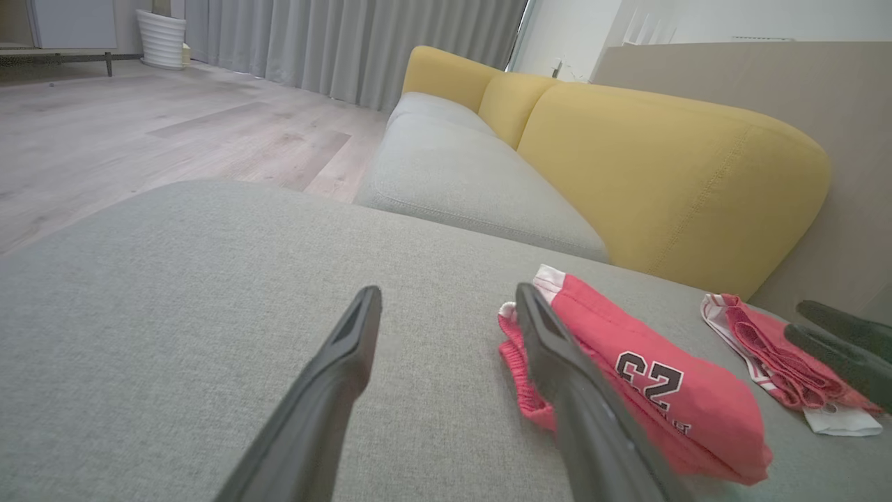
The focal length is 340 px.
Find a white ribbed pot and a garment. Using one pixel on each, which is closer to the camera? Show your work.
White ribbed pot: pixel (162, 30), depth ≈ 240.3 cm
Garment: pixel (692, 405), depth ≈ 18.9 cm
Comparison: 18.9 < 240.3
Closer: garment
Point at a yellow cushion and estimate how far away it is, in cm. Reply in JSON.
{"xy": [516, 89], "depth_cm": 183.4}
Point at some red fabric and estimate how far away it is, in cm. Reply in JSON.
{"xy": [810, 384], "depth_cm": 31.1}
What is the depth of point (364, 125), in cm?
270.1
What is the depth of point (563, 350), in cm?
7.7
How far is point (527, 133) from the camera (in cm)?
153.8
